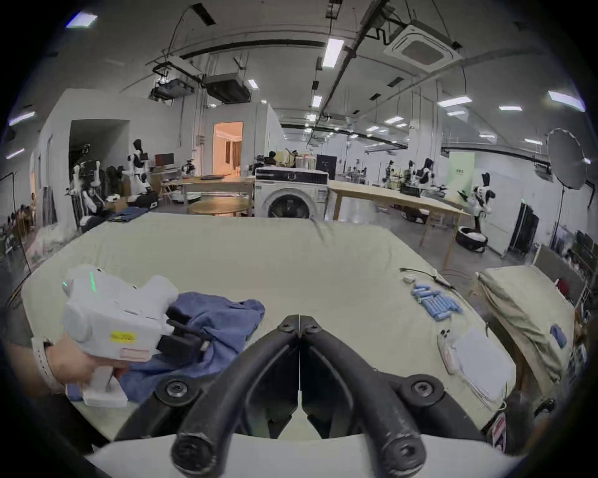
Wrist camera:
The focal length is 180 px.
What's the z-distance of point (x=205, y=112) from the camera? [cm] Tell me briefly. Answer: The distance between the lens and point (x=205, y=112) is 470 cm.
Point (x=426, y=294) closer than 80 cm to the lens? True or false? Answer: true
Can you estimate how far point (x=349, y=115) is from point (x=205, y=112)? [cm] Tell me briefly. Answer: Point (x=205, y=112) and point (x=349, y=115) are 591 cm apart.
